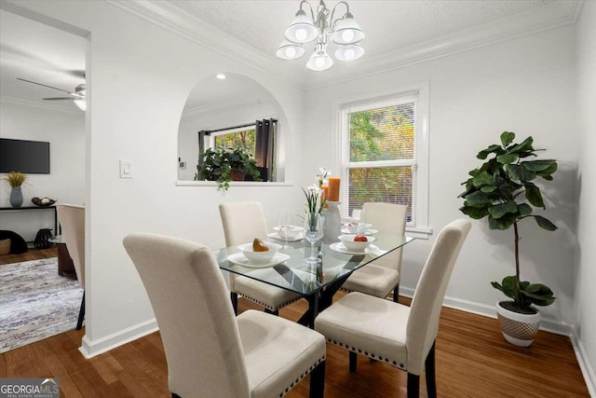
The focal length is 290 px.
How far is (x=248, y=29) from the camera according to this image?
8.45 ft

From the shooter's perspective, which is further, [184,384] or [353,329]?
[353,329]

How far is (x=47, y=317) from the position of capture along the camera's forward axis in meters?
2.48

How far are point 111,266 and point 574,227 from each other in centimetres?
343

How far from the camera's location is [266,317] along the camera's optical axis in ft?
4.58

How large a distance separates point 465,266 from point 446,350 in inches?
37.1

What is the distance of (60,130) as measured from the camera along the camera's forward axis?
217 inches

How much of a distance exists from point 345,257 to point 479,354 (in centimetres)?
126

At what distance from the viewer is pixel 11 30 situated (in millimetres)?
2668

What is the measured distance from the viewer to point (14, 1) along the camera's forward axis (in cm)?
163

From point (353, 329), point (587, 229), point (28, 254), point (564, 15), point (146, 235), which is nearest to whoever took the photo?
point (146, 235)

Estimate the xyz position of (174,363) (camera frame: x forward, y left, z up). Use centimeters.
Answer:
(105, 44, -59)

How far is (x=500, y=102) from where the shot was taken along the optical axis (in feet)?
8.27

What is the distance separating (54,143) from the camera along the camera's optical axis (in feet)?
17.9

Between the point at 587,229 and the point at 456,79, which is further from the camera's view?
the point at 456,79

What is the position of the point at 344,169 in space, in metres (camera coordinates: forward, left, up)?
(3.50, -0.55, 0.36)

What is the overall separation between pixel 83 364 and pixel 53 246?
15.0ft

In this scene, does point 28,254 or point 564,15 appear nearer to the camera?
point 564,15

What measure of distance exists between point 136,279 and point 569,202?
132 inches

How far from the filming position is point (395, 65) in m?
3.04

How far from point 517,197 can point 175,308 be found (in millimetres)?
2704

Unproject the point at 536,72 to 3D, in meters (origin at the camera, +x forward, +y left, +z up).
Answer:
(2.37, -1.95, 1.03)

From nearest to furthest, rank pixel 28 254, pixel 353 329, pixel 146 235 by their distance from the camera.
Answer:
pixel 146 235
pixel 353 329
pixel 28 254
